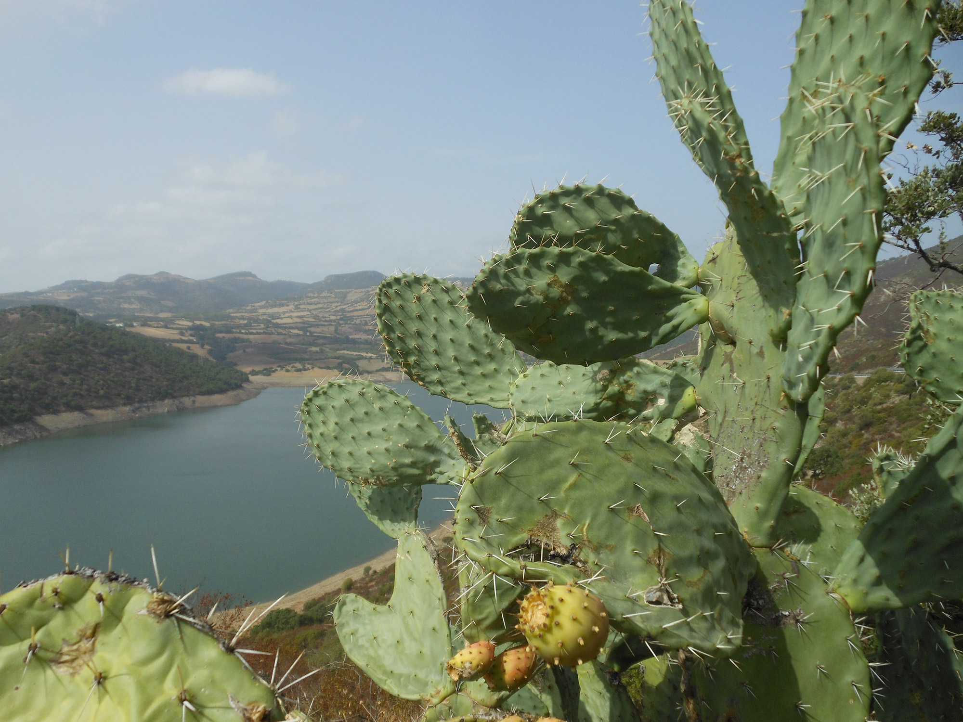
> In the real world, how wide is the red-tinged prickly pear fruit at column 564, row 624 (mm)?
59 mm.
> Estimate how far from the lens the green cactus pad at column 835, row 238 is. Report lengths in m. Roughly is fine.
0.54 m.
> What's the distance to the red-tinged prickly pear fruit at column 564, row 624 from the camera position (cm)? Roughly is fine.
48 cm.
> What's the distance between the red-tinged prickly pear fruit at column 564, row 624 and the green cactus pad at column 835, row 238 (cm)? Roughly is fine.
36 cm.
